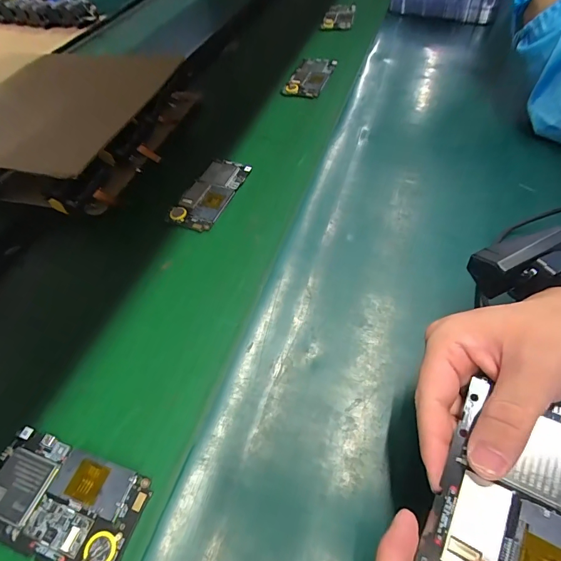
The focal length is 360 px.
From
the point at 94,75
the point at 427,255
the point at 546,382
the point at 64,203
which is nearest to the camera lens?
the point at 546,382

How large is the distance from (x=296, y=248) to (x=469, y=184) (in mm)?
248

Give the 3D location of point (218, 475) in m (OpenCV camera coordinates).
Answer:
(-0.044, 0.139, 0.255)

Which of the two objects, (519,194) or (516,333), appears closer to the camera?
(516,333)

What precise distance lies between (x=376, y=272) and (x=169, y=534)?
10.78 inches

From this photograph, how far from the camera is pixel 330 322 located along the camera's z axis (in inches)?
13.01

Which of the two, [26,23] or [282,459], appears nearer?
[282,459]

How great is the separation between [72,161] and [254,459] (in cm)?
47.4

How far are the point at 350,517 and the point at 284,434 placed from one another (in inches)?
2.73

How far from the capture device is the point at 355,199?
0.425 meters

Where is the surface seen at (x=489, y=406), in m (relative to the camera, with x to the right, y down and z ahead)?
(0.110, 0.066, 0.189)

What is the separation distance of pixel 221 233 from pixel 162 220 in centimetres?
7.8

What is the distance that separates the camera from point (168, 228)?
1.401ft

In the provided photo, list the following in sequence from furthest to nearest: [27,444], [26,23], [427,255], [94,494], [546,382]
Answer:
[26,23] → [427,255] → [27,444] → [94,494] → [546,382]

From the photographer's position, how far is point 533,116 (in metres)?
0.455

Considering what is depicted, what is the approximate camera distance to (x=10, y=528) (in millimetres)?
248

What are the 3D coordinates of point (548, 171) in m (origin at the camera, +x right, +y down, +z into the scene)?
(0.327, -0.133, 0.437)

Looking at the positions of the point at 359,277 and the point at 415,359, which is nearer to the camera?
the point at 415,359

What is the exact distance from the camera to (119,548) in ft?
0.785

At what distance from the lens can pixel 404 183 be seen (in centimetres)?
44.1

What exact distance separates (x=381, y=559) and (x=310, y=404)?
122 millimetres

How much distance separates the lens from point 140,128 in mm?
502

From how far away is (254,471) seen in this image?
25.9cm
